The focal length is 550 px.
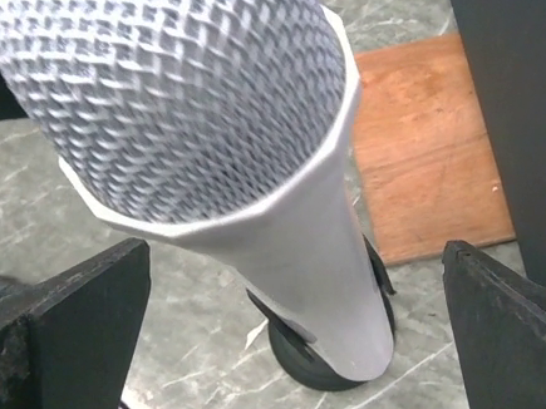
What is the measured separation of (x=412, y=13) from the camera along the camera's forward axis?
0.571 m

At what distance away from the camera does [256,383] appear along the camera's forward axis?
47.9cm

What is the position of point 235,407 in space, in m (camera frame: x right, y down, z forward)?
(-0.031, 0.173, 0.477)

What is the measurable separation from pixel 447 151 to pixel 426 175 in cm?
3.2

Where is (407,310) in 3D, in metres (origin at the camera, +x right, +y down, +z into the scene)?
(0.119, 0.093, 0.475)

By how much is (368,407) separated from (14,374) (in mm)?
412

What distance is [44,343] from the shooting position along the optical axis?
9.8cm

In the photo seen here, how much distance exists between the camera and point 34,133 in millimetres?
605

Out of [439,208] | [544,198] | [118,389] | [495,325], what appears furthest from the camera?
[439,208]

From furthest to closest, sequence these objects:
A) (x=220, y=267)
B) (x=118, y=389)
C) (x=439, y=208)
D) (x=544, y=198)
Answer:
(x=220, y=267), (x=439, y=208), (x=544, y=198), (x=118, y=389)

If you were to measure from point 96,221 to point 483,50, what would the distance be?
0.408 meters

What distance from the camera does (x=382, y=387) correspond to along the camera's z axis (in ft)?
1.505

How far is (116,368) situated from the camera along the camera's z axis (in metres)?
0.132

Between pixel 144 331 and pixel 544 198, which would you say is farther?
pixel 144 331

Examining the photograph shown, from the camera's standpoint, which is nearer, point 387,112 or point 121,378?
point 121,378

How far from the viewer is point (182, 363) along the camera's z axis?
0.497 m

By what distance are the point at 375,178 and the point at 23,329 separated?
1.436 ft

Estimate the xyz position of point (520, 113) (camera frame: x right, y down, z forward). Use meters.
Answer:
(0.204, -0.075, 0.431)

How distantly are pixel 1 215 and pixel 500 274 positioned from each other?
57.1 centimetres

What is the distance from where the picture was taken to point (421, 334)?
0.466 m

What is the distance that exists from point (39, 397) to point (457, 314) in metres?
0.094

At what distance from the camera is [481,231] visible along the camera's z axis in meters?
0.471

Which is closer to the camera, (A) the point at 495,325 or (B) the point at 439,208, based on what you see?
(A) the point at 495,325
